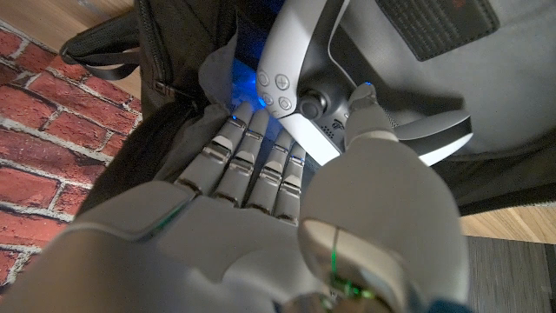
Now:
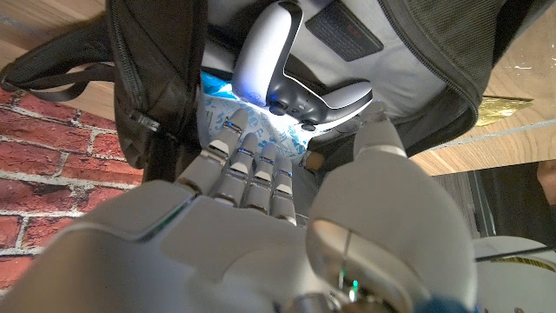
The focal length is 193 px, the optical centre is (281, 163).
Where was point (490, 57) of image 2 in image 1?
out of view
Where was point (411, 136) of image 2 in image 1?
[506, 177]
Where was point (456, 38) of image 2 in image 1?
out of view
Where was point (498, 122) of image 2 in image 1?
out of view
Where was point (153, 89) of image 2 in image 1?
[172, 59]
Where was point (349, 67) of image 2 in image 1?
[423, 67]
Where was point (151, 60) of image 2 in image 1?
[171, 18]
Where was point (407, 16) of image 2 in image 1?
out of view
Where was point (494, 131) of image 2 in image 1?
out of view
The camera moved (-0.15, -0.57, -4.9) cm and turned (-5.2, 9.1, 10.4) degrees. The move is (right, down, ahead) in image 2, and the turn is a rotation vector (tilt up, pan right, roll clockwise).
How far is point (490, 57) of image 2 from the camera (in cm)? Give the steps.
In image 1: out of view, so can't triangulate
Depth by eye ≈ 14.0 cm
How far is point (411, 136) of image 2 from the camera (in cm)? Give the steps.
In image 1: (506, 177)
Lens distortion: small
Without the rotation = (506, 177) rotated by (5.2, -9.1, -10.4) degrees = (443, 126)
Parallax in x = 443 - 411 = 32 px
Pixels from centre = 443 - 281 = 162 px
Depth = (focal length * move right - pixels from centre * move ahead) / parallax = (193 * (-0.15) - 162 * (-4.9)) / 32 = (-28.95 - (-793.8)) / 32 = 764.85 / 32 = 23.9 cm
